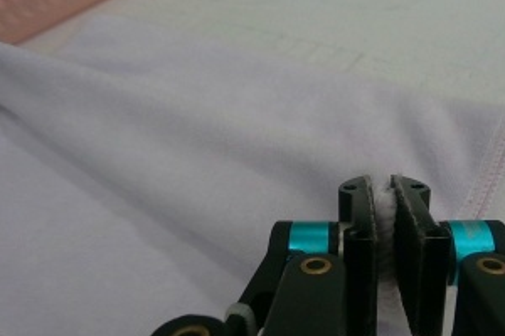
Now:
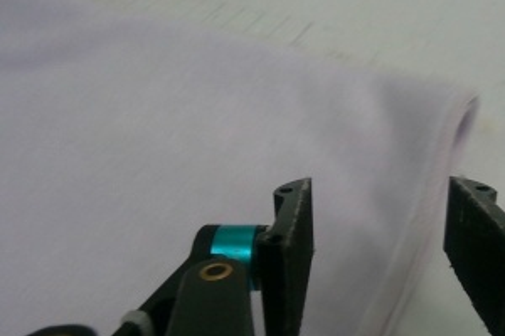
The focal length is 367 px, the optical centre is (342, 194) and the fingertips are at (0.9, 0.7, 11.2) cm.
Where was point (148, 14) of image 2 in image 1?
[218, 39]
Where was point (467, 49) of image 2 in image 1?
out of view
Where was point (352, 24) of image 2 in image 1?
[401, 54]
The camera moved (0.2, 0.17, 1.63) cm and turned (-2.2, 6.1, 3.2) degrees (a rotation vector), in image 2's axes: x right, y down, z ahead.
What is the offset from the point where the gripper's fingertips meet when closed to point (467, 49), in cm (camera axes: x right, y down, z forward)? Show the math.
Same point in image 1: out of view, so can't triangulate
Depth ≈ 20.2 cm
Right of the camera = (x − centre x) × depth / focal length = (467 − 342) × 20.2 / 367 = 6.9 cm
Down from the camera = (y − centre y) × depth / focal length = (49 − 194) × 20.2 / 367 = -8.0 cm
From the fingertips = (right, down, depth) − fingertips = (6.9, -8.0, 20.2) − (0.9, 0.7, 11.2) = (6.0, -8.7, 9.0) cm
Between the fingers? no
